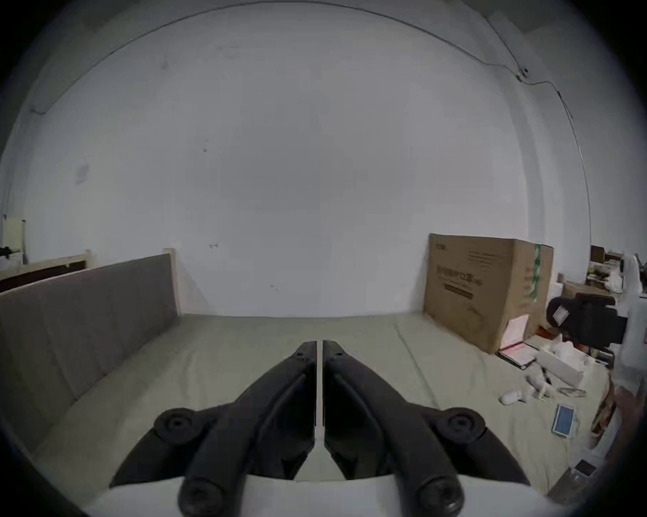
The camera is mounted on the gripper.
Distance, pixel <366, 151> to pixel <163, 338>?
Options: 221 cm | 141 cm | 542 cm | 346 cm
141 cm
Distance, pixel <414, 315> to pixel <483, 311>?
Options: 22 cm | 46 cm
46 cm
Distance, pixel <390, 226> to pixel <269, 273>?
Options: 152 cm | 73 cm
73 cm
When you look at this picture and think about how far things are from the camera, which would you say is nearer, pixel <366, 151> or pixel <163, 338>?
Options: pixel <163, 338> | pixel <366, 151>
pixel <163, 338>
